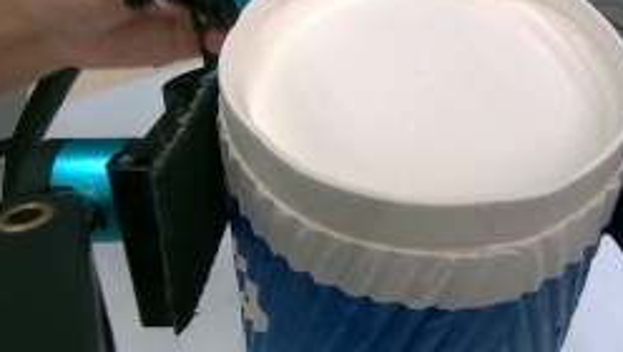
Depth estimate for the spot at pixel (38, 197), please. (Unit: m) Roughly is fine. ~0.07 m
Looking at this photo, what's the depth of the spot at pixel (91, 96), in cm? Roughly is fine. ~62 cm
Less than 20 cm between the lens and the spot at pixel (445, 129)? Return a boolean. True
